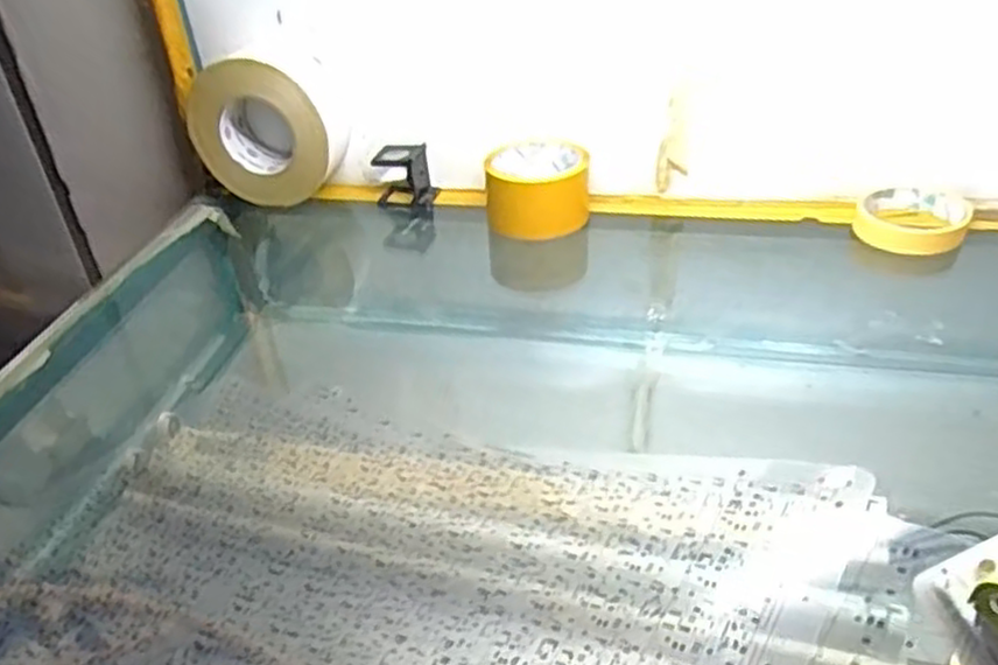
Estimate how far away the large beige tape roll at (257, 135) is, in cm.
81.0
